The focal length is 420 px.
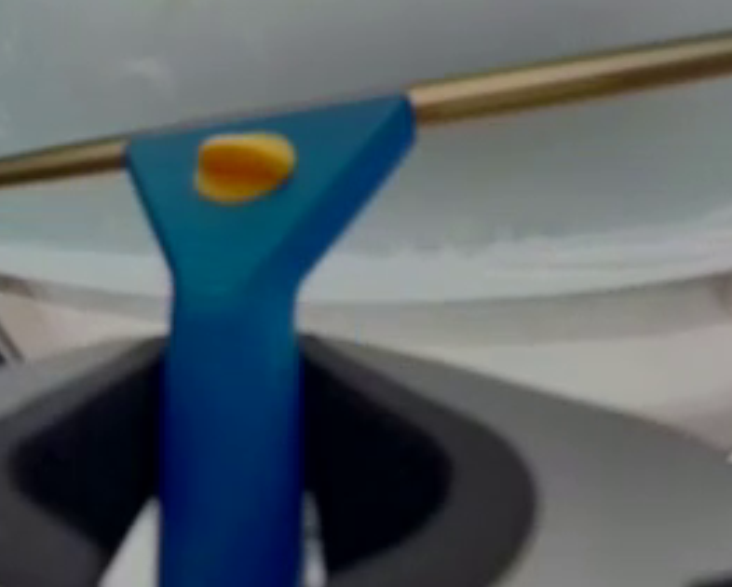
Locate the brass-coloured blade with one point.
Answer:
(501, 90)

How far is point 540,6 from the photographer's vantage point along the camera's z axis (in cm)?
18.3

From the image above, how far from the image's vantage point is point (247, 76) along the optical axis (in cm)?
21.4

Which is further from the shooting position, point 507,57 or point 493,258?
point 493,258

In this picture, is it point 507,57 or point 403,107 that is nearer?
point 403,107

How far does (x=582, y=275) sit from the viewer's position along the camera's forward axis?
29.8cm

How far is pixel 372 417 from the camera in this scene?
0.287 feet

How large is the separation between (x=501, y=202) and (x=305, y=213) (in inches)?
7.62

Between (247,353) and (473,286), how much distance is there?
237 millimetres

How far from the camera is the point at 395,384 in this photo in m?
0.091

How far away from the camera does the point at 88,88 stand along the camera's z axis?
8.73 inches

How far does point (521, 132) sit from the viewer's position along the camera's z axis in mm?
232

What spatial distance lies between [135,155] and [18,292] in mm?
651

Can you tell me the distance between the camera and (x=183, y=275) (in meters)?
0.095

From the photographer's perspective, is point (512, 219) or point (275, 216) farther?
point (512, 219)

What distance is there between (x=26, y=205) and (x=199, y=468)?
14.61 inches

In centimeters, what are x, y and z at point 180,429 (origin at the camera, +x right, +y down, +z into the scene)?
(-4.0, 3.3, 9.3)

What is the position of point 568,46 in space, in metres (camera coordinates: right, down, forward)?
(0.114, -0.117, 0.196)
